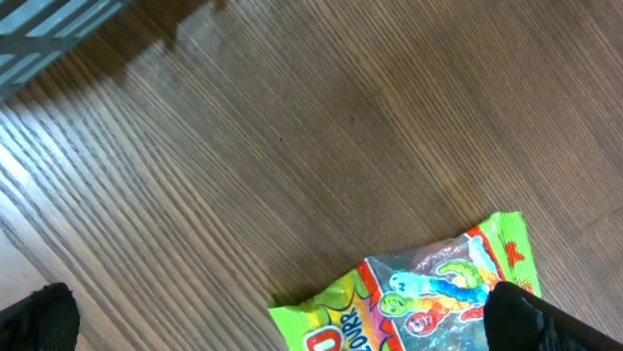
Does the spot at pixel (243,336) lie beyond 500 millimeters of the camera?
nope

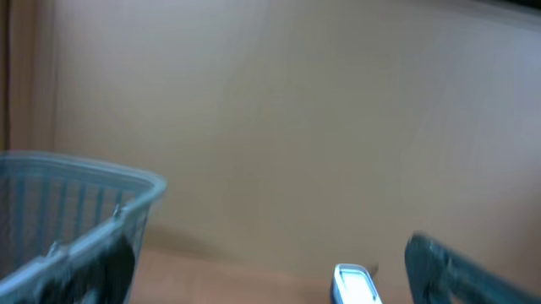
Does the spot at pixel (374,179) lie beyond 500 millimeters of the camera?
yep

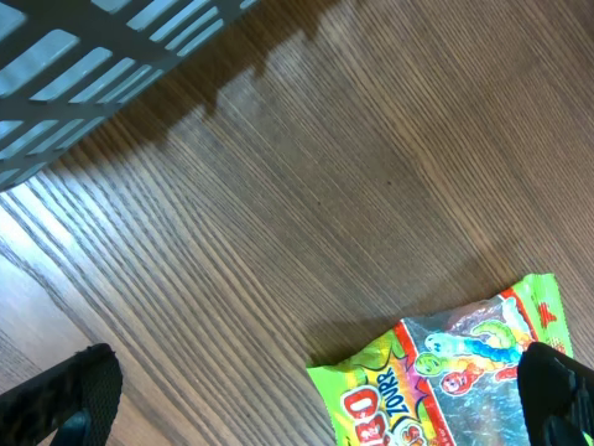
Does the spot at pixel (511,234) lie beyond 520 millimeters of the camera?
nope

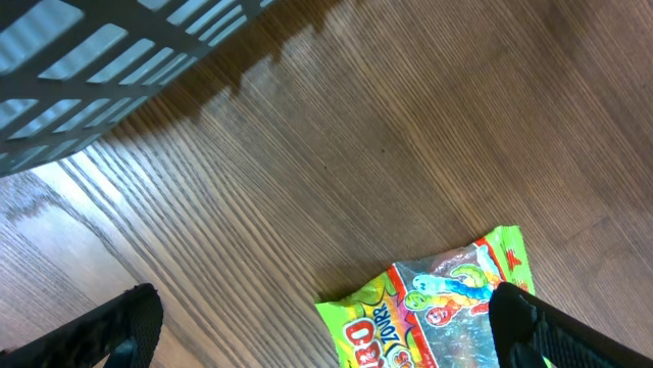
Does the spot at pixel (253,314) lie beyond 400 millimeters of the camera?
nope

